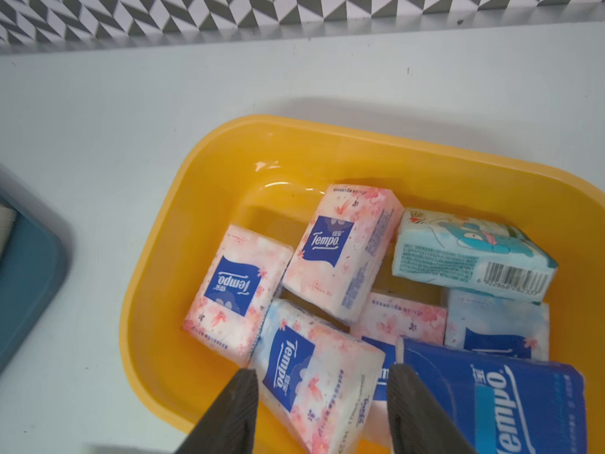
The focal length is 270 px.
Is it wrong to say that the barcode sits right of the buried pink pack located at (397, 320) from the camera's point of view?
no

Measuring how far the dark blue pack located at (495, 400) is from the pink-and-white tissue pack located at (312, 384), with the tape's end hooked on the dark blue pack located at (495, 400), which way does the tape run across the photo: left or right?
left

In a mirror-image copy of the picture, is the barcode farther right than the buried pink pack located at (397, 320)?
no

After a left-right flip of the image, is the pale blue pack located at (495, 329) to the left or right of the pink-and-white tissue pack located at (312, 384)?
left

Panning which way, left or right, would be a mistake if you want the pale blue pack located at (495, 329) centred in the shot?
left

